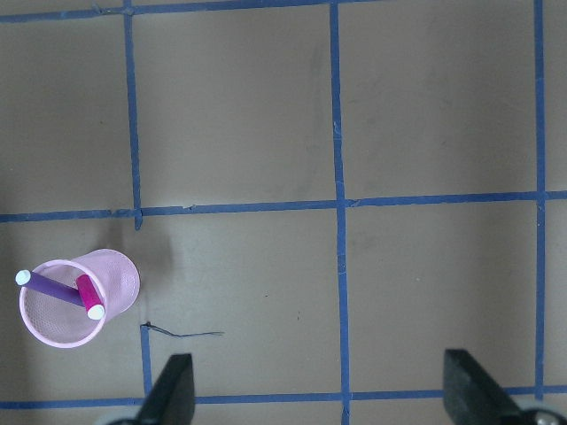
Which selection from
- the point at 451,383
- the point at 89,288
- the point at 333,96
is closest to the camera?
the point at 451,383

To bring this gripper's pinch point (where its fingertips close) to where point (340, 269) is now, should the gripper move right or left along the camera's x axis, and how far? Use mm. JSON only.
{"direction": "right", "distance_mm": 56}

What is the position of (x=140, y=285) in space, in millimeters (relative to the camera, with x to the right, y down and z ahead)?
(-178, 90, 508)

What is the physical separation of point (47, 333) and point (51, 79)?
296 millimetres

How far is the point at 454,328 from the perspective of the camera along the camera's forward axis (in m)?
0.503

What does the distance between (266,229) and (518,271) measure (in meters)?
0.309

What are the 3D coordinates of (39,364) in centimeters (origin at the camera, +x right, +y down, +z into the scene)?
(-31.1, 19.2, 51.8)

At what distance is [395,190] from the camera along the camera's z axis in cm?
49.4

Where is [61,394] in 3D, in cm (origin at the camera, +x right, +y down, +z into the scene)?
(-28.4, 23.1, 52.0)

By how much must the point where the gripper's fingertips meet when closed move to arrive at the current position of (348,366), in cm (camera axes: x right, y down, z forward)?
(6.6, 13.2, 34.9)

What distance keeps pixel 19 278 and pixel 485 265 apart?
0.507m

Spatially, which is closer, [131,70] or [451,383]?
[451,383]

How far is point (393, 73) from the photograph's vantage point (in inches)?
19.09

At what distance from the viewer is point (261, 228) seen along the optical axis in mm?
500

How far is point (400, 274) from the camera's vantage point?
0.500 m

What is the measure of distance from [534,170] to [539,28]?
165 mm

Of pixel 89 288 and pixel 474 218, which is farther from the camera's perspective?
pixel 474 218

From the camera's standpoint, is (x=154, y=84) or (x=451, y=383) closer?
(x=451, y=383)

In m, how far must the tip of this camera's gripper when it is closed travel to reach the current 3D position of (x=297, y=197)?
0.345

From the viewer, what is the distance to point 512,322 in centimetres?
50.1

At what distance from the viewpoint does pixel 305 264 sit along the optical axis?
50.2 cm

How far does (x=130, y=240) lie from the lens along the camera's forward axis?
0.505 m

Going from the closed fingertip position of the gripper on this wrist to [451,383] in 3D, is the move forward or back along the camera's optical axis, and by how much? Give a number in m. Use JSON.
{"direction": "back", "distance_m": 0.022}

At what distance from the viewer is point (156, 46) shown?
488mm

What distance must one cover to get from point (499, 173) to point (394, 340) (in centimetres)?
23.7

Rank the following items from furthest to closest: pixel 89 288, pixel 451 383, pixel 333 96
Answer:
pixel 333 96, pixel 89 288, pixel 451 383

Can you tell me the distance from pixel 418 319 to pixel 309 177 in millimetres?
218
